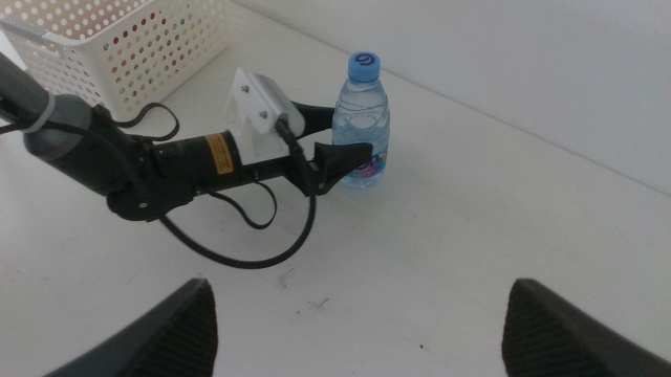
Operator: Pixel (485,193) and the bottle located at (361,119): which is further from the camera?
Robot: pixel (485,193)
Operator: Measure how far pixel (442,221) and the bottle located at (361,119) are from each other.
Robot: 0.155 m
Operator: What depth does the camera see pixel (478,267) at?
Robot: 0.500 m
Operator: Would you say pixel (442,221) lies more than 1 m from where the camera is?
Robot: no
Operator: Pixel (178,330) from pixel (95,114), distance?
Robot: 0.306 m
